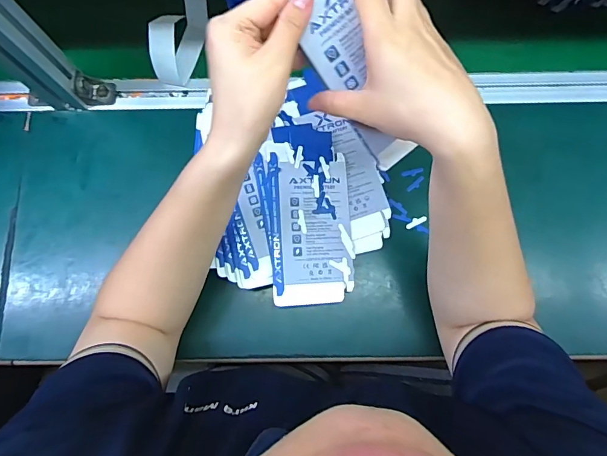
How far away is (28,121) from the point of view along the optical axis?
0.50 m

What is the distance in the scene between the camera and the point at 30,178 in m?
0.49

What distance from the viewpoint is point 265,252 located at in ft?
1.41

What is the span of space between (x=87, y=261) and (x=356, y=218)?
0.31 m

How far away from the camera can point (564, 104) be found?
48.8 centimetres

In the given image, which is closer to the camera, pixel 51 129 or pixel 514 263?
pixel 514 263

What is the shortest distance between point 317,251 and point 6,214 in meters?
0.37

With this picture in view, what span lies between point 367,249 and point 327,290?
6.5 cm

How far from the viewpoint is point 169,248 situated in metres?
0.33

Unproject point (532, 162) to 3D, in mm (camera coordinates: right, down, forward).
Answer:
(274, -77, 476)

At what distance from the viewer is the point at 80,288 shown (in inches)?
18.14

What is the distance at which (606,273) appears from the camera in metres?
0.44

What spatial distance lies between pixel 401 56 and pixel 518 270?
0.20 m

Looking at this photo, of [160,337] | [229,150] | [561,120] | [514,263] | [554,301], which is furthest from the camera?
[561,120]

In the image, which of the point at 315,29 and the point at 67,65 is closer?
the point at 315,29

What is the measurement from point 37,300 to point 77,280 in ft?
0.15

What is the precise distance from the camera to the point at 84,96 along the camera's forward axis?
0.49 m

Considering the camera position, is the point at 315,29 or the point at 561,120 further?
the point at 561,120

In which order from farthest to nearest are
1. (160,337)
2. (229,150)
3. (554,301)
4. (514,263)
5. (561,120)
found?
(561,120) > (554,301) > (160,337) > (514,263) > (229,150)

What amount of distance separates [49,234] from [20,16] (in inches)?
8.93

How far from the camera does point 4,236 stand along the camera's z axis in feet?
1.55

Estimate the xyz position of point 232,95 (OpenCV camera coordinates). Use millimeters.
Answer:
(-50, -93, 285)

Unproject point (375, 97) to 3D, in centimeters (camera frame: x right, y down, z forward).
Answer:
(5.1, -9.3, 28.4)
